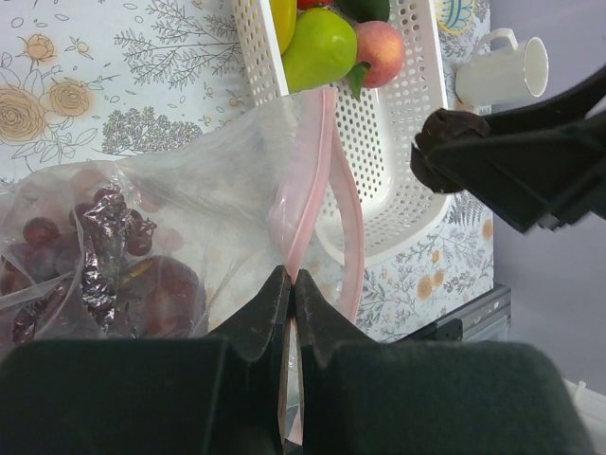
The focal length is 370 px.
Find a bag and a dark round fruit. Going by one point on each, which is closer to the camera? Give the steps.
Bag: at (152, 244), depth ≈ 31.7 cm
Dark round fruit: at (41, 231), depth ≈ 28.1 cm
Depths: 28.1 < 31.7
Closer: dark round fruit
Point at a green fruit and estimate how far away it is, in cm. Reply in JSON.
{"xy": [318, 57], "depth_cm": 37.0}
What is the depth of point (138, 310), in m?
0.305
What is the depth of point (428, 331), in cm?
61.0
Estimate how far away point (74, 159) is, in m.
0.298
